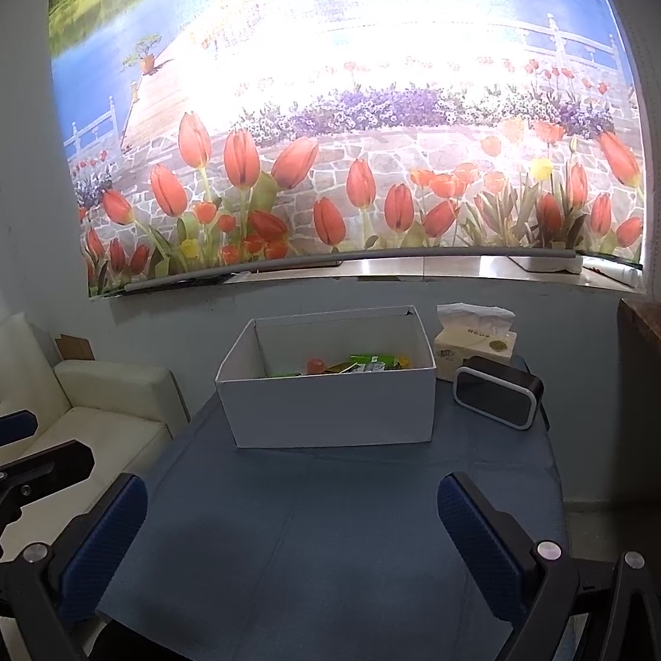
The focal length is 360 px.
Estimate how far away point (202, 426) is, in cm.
58.0
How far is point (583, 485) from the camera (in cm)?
73.4
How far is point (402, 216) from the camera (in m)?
0.61
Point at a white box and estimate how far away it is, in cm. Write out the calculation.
Pixel: (360, 407)
Edge pixels: (216, 386), (434, 372)
Size in the image = sqrt((434 - 216)^2 + (386 - 372)^2) = 218 px
True size: about 27.8 cm
Depth = focal length * true size / size in the image = 360 * 27.8 / 218 = 45.9 cm
